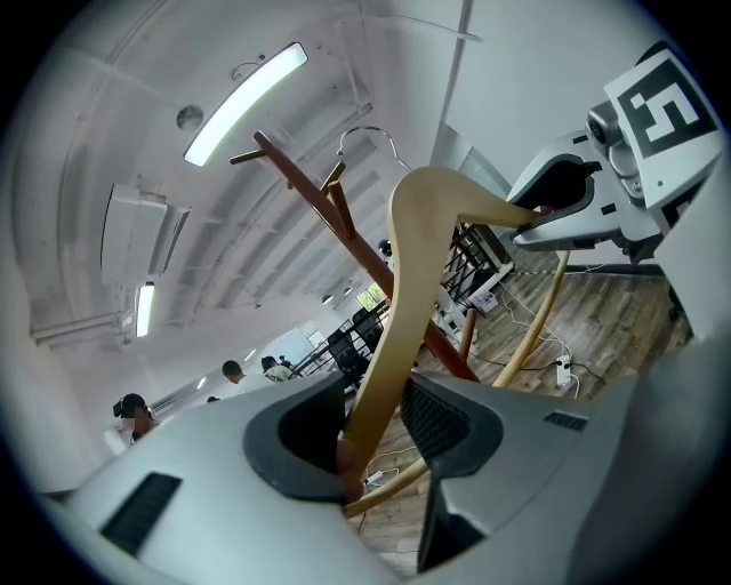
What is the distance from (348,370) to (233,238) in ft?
9.557

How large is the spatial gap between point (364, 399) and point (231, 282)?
14.729 ft

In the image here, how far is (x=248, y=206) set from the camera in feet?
6.907

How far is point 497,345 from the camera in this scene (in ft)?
4.849

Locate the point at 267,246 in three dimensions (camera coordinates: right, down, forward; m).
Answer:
(-2.136, -0.959, 3.343)

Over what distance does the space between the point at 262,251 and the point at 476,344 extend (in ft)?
13.617

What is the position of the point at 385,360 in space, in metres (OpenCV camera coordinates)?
(0.010, 0.039, 0.093)

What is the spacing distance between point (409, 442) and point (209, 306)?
4.561 m

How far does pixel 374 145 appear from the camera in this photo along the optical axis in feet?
9.803

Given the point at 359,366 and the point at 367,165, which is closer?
the point at 359,366

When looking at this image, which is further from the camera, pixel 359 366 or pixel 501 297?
pixel 359 366

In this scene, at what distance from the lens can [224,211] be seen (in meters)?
1.884

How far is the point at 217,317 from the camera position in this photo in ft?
11.523

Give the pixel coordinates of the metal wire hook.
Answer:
(369, 128)

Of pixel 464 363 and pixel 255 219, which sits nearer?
pixel 464 363

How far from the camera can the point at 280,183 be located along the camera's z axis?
7.175 ft

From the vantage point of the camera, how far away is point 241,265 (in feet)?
10.542

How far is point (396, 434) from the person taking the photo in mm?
1403
